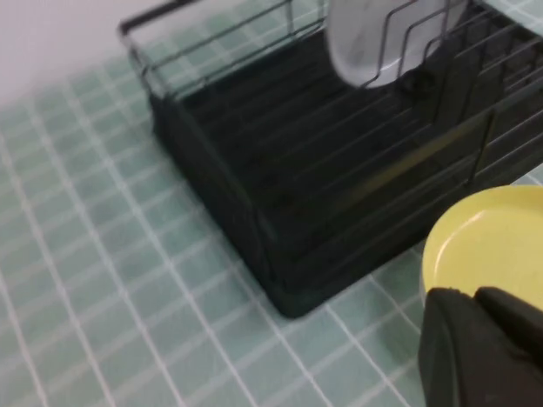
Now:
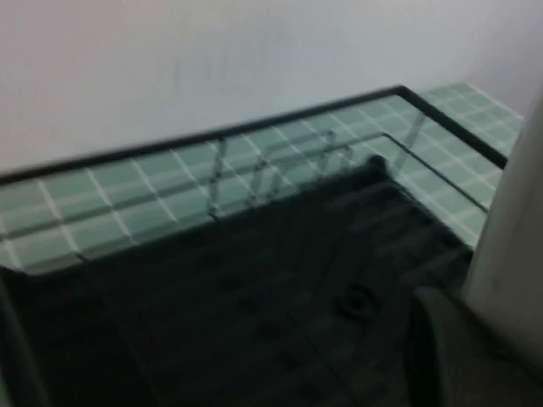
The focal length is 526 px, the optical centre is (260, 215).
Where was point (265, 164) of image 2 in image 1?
out of view
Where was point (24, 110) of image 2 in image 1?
out of view
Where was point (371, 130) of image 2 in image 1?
out of view
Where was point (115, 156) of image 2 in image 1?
out of view
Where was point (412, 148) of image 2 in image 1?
out of view
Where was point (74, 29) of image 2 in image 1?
out of view
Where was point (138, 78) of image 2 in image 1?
out of view
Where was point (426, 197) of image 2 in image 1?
out of view
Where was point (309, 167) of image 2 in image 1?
out of view
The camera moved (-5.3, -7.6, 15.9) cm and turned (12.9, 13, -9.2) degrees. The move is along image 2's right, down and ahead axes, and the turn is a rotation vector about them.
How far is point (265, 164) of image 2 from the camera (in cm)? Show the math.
Same point in image 1: out of view, so can't triangulate
Estimated depth ≈ 59.5 cm
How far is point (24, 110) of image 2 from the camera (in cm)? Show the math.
Same point in image 1: out of view, so can't triangulate
Estimated depth ≈ 48.8 cm
